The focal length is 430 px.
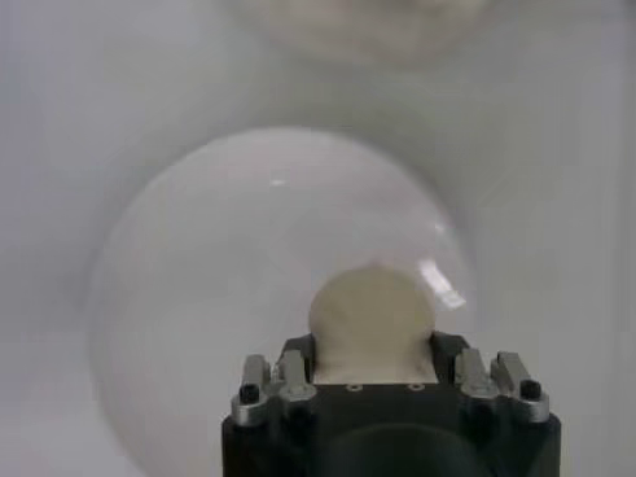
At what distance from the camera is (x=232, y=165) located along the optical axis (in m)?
0.337

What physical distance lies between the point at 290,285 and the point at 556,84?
327 millimetres

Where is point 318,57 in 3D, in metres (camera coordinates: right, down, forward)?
(0.001, -0.153, 0.367)

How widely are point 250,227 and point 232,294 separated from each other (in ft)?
0.181

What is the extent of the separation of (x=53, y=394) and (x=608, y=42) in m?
0.593

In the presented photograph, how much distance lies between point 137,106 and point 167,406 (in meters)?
0.229

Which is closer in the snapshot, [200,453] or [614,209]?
[200,453]

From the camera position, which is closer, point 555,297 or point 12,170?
point 12,170

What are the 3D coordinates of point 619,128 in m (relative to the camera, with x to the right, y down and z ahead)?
(0.315, -0.114, 0.418)

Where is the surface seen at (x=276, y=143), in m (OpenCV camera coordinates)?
(-0.031, -0.074, 0.338)

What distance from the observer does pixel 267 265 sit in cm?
34.9

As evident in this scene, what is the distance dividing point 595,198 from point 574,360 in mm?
166

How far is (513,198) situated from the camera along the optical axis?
395 millimetres

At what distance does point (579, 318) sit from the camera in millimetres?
406

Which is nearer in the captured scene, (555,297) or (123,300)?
(123,300)

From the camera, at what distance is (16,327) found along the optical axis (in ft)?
1.053

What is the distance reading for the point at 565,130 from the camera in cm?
40.7

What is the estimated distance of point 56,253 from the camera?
32.7cm

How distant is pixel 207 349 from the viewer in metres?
0.339

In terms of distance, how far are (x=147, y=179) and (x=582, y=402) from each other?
0.457 metres

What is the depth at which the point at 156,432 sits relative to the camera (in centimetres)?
32.8
